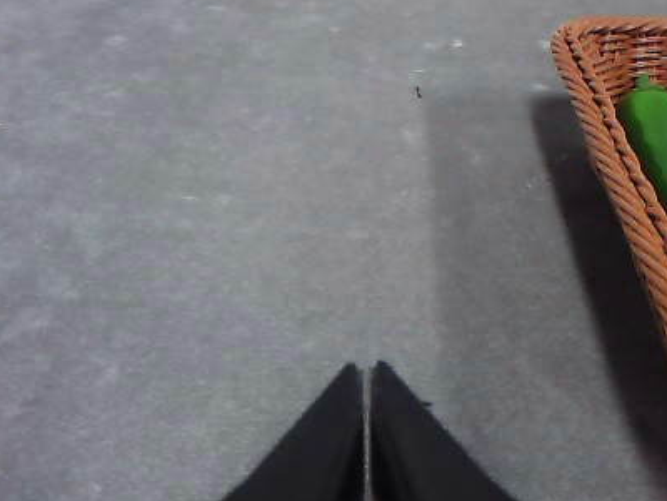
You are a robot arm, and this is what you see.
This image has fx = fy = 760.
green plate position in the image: Not in frame.
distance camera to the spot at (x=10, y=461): 260 mm.
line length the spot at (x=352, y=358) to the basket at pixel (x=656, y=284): 118 mm.
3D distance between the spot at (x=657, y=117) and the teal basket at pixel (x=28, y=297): Not in frame.
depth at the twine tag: Not in this picture.
